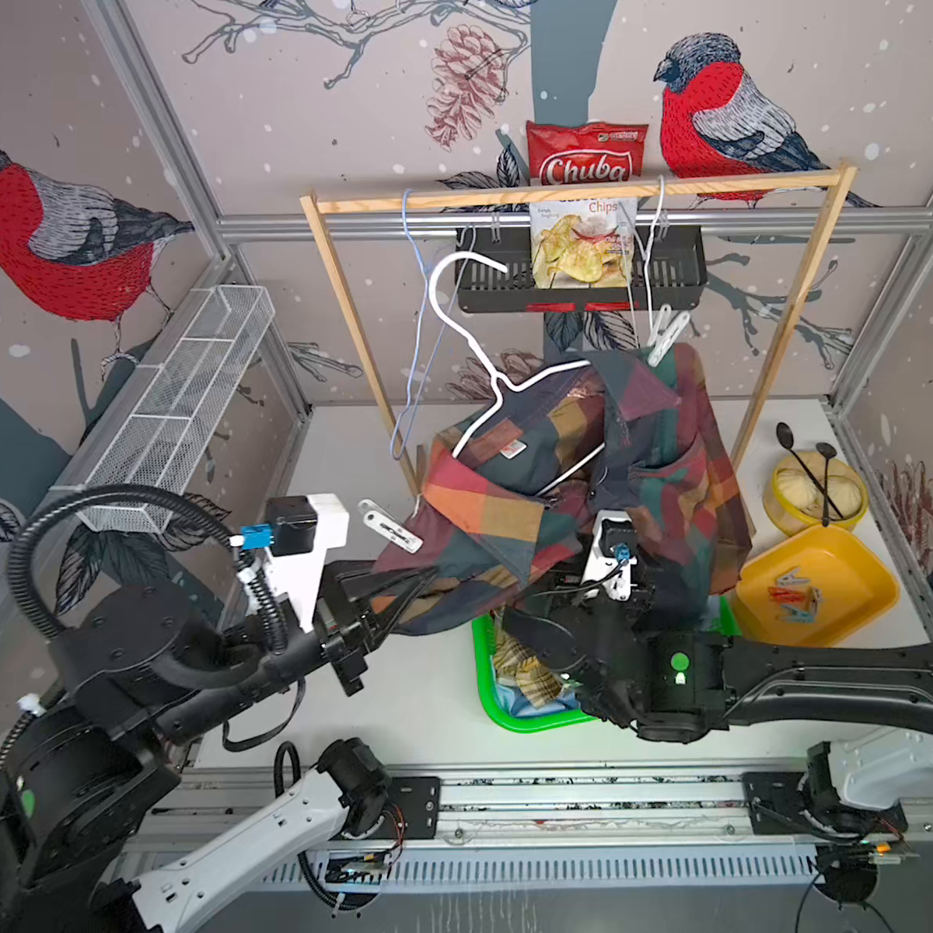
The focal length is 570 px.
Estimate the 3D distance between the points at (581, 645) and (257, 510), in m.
0.89
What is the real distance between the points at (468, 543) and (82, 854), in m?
0.30
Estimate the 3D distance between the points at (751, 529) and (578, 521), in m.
0.58
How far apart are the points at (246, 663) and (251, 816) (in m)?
0.31
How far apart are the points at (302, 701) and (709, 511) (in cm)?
47.9
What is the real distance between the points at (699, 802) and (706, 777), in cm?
3.3
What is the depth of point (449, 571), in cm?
47.8
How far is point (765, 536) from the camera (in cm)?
102.4
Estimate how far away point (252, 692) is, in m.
0.39
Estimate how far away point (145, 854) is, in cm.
72.7
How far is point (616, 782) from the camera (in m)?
0.78
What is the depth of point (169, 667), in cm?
31.2
